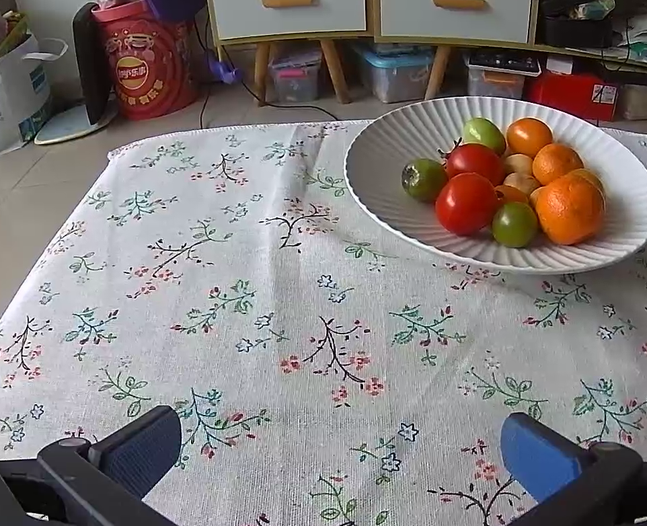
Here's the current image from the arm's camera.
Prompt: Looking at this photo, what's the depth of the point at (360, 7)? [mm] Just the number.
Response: 1069

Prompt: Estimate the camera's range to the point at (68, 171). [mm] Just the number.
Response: 1174

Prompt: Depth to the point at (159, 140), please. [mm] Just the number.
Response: 466

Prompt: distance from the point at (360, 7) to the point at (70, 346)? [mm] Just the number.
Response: 1052

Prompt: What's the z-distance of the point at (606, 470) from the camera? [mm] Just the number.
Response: 77

